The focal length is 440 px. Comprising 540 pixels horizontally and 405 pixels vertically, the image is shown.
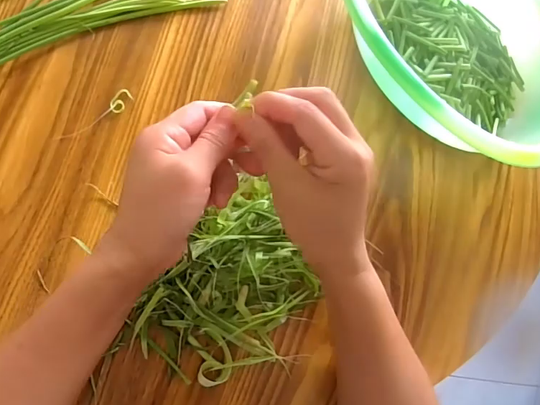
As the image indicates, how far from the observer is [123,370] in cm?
31.6

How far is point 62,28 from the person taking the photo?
377 mm

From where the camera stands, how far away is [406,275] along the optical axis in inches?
15.20

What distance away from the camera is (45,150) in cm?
34.8

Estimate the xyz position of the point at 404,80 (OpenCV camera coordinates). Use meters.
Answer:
(0.110, -0.095, 0.329)

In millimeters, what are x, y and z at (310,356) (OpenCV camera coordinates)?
(38, 125, 350)

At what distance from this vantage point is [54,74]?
369 mm

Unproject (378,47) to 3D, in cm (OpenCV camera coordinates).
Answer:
(9.1, -12.2, 32.9)

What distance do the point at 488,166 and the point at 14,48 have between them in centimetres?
49.9

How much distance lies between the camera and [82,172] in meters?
0.347

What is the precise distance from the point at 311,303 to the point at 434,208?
157 millimetres

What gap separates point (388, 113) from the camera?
0.423 m

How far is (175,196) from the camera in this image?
24.5cm

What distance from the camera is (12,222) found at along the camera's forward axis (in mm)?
325
